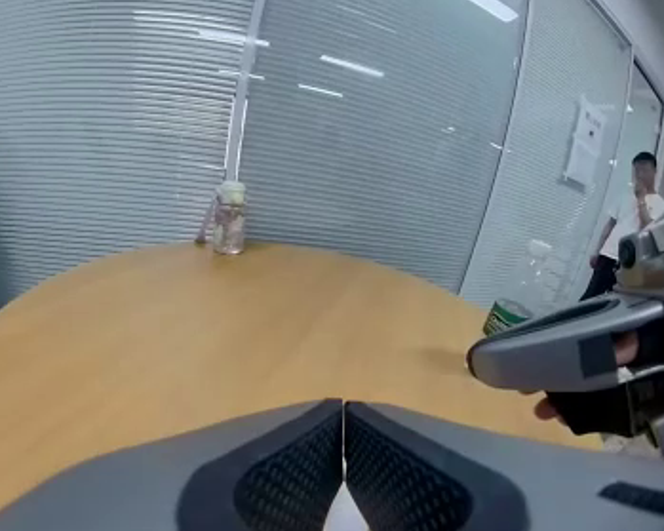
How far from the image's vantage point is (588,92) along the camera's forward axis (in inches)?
44.65

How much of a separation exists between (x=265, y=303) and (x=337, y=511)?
36.8 cm

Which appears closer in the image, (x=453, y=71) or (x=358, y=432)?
(x=358, y=432)

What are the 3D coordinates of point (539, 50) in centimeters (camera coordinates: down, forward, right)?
(-102.0, 97.6, 96.4)

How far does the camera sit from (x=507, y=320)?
1.210 feet

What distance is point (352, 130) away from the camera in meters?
0.925

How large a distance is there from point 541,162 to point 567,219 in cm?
48.5

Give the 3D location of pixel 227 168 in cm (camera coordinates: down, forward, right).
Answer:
(-30.7, 85.8, -33.2)

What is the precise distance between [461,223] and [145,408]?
1.247 metres

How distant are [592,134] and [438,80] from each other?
1175 mm

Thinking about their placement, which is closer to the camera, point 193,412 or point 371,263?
point 193,412

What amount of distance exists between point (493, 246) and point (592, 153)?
968 millimetres

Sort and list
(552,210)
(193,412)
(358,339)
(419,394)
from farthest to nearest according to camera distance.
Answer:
(552,210), (358,339), (419,394), (193,412)

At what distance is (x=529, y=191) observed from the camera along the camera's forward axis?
4.053 feet

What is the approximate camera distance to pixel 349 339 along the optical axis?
1.471 feet

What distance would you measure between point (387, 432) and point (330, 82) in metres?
1.006

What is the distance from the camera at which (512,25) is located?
2.973 ft

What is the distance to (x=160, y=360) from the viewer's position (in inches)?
12.57

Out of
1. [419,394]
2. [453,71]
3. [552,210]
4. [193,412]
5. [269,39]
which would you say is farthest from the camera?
[552,210]

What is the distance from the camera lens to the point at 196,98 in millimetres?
766

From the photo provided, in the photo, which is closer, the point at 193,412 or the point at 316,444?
the point at 316,444

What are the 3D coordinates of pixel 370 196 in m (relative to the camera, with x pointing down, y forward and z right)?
(-0.252, 1.027, 0.138)

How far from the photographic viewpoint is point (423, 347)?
46.2 centimetres
